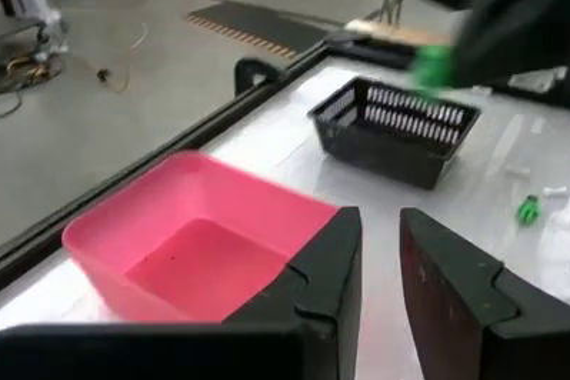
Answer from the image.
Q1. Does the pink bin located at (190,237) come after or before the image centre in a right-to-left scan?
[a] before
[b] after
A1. b

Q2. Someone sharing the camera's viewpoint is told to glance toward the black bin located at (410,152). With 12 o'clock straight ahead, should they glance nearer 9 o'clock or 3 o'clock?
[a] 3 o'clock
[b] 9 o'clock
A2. a

